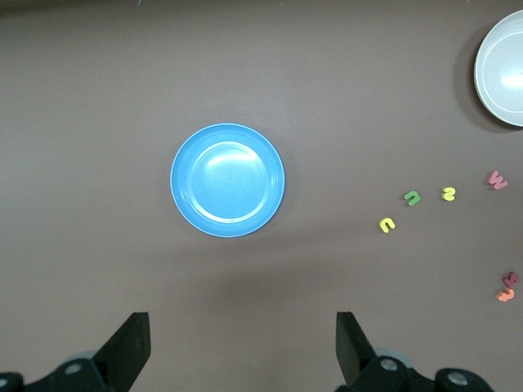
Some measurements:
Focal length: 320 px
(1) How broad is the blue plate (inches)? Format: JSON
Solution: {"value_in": 7.7}
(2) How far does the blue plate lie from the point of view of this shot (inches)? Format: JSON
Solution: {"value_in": 22.1}
